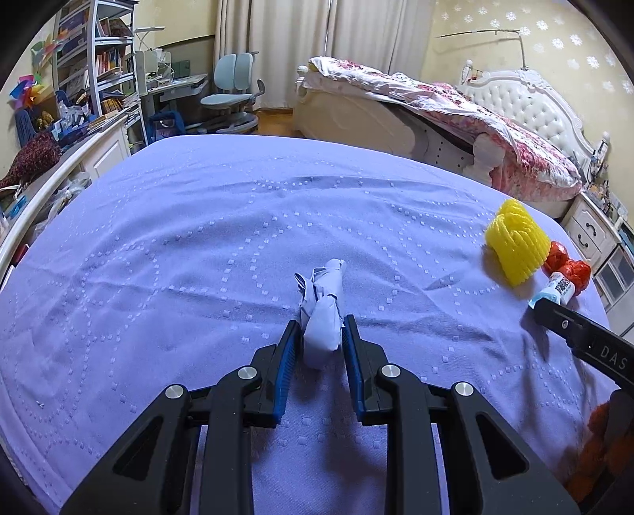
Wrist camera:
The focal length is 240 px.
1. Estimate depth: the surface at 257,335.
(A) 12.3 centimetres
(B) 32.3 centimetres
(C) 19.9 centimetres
A
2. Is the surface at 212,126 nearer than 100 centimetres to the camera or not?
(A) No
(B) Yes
A
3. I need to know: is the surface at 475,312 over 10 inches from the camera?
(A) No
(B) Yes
A
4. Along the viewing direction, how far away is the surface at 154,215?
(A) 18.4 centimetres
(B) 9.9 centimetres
A
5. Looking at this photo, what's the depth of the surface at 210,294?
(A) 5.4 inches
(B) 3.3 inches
A
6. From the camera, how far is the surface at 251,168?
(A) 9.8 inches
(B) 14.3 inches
A
